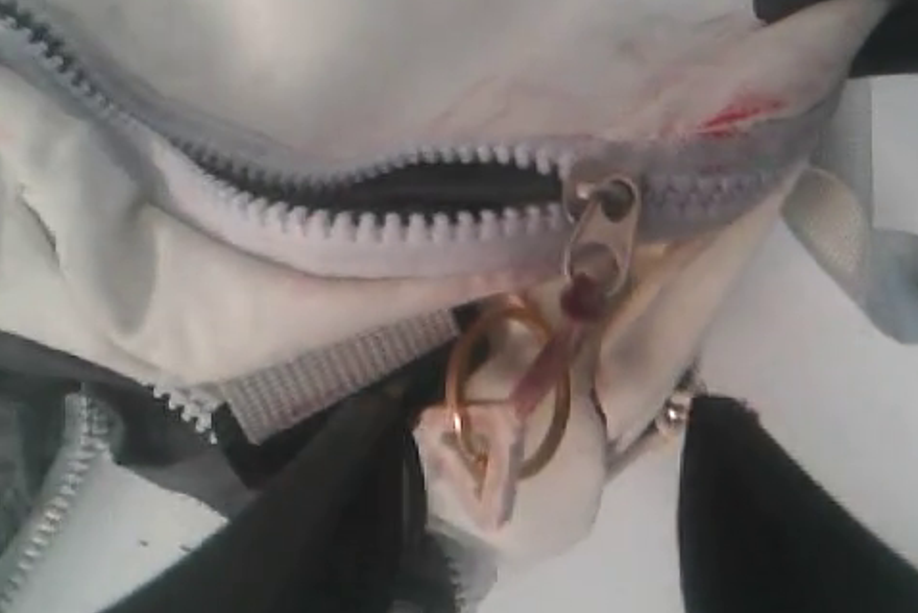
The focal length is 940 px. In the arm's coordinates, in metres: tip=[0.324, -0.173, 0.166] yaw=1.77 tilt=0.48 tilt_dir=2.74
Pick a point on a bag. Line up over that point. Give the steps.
Bag: pixel (98, 196)
Where the gripper would land: (384, 324)
Gap right in the image ≈ -0.060 m
Gap up in the image ≈ 0.033 m
Image right, in the arm's axes = (cos(yaw), sin(yaw)) = (cos(1.77), sin(1.77)) = (-0.198, 0.980)
Image up, in the arm's axes = (-sin(yaw), cos(yaw)) = (-0.980, -0.198)
Move = gap right · image right + gap up · image up = -0.060 · (-0.198, 0.980) + 0.033 · (-0.980, -0.198) = (-0.020, -0.065) m
Goal = tip + move = (0.324, -0.173) + (-0.020, -0.065) = (0.304, -0.238) m
Distance to move = √((-0.020)² + (-0.065)²) = 0.068 m
Lined up before moving (within 0.02 m)? 0.068 ≥ 0.02, so no
